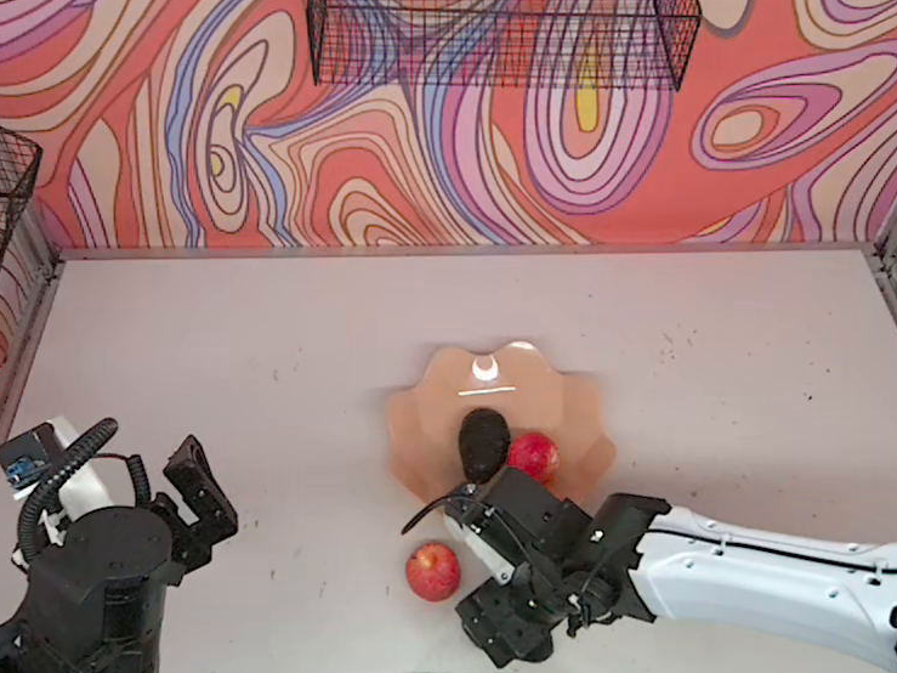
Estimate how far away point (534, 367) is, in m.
1.05
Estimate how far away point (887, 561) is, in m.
0.50
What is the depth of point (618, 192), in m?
1.22
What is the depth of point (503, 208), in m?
1.24
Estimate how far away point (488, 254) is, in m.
1.27
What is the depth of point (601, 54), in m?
1.05
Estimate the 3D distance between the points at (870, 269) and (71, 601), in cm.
114.6
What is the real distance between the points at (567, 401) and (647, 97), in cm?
39.5
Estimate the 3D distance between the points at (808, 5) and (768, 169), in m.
0.23
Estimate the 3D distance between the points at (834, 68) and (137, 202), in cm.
90.5
